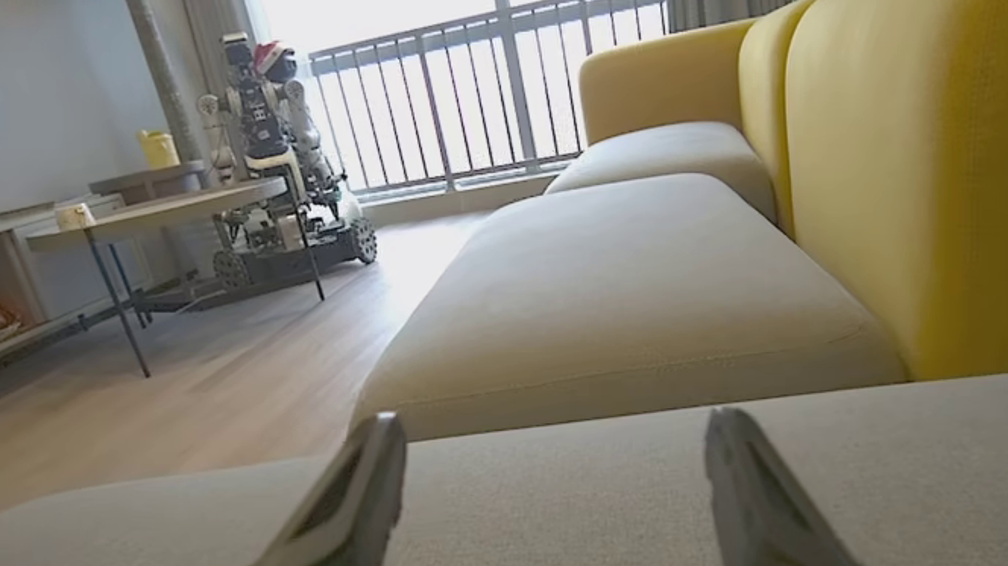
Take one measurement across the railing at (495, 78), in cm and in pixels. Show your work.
True span: about 73.4 cm
Edges: (481, 15), (517, 172)
Span in pixels = sqrt((517 - 481)^2 + (172 - 15)^2) = 161 px
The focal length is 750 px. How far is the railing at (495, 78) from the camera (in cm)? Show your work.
Distance from the camera = focal length * true span / span in pixels = 750 * 73.4 / 161 = 341.9 cm
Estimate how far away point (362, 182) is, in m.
3.807
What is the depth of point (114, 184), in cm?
263.2
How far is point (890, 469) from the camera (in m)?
0.391
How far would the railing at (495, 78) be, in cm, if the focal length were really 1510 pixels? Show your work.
Distance from the camera = focal length * true span / span in pixels = 1510 * 73.4 / 161 = 688.4 cm
